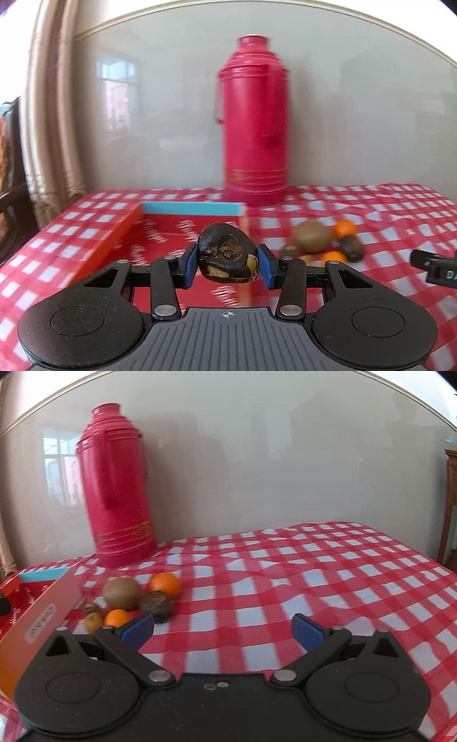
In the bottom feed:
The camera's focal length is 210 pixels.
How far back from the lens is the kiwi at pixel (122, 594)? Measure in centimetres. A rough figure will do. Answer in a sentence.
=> The kiwi at pixel (122, 594) has a depth from the camera of 25 centimetres.
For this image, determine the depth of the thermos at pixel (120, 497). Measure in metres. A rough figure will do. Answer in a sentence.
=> Looking through the camera, the thermos at pixel (120, 497) is about 0.36 metres away.
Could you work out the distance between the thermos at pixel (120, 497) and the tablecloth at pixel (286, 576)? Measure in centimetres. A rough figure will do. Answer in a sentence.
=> From the thermos at pixel (120, 497) to the tablecloth at pixel (286, 576) it is 33 centimetres.
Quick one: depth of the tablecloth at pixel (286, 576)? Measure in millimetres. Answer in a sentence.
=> The tablecloth at pixel (286, 576) is at a depth of 304 millimetres.
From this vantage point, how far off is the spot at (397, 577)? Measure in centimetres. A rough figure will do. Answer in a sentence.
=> The depth of the spot at (397, 577) is 25 centimetres.
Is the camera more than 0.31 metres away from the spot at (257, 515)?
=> Yes.
